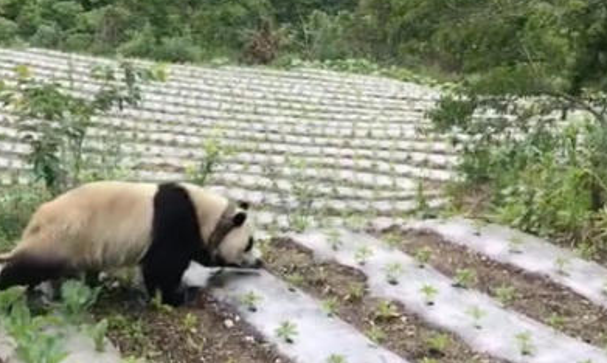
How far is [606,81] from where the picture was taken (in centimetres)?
707

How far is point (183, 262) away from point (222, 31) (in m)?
18.4

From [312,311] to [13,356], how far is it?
51.8 inches

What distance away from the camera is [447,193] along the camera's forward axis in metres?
6.85

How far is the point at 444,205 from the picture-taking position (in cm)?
649

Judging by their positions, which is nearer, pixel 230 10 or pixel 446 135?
pixel 446 135

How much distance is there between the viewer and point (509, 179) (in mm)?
6310

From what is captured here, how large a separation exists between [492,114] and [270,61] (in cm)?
981

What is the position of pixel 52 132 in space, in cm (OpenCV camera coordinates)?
(-135, -26, 544)

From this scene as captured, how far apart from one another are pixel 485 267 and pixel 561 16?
1.99 metres

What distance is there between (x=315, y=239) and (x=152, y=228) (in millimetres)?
1204

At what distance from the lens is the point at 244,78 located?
13.4 m

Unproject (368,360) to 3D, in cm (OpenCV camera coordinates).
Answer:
(26, 71, 410)

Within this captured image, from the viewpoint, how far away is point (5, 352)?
4.11 m

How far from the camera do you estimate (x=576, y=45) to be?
22.1 feet

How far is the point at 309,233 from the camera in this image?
5.69m

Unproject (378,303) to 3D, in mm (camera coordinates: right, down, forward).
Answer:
(338, 556, 4712)

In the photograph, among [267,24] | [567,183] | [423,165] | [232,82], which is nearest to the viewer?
[567,183]

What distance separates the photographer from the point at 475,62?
6617 mm

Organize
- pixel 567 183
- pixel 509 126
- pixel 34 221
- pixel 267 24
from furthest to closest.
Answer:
pixel 267 24
pixel 509 126
pixel 567 183
pixel 34 221

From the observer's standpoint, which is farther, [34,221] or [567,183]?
[567,183]

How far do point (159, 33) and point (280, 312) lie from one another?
17130mm
